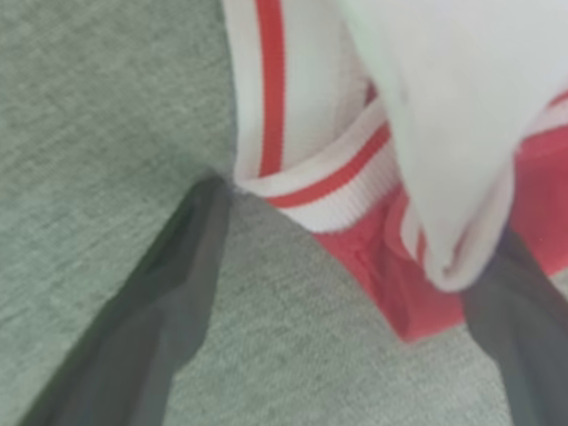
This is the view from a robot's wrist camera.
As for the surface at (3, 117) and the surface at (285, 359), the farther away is the surface at (285, 359).
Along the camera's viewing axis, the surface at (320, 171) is 9 centimeters out.
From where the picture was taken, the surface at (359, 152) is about 9 centimeters away.
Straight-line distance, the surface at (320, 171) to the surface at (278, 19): 3 centimeters.
